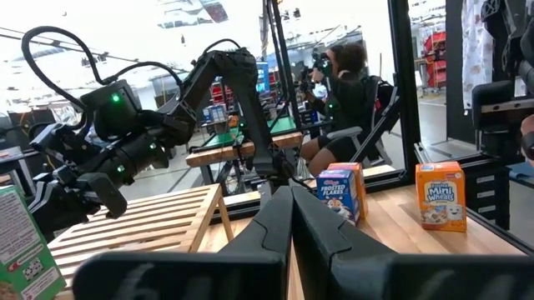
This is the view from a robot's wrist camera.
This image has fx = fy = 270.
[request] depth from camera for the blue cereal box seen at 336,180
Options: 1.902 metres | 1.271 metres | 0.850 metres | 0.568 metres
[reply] 0.568 metres
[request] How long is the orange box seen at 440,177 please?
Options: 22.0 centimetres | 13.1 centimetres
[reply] 13.1 centimetres
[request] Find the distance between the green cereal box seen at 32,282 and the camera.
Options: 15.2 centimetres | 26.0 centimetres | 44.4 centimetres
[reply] 26.0 centimetres
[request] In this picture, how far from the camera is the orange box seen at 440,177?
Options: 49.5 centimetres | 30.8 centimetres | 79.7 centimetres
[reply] 49.5 centimetres
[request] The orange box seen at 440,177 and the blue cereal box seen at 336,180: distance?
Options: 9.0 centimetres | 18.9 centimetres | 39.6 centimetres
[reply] 18.9 centimetres
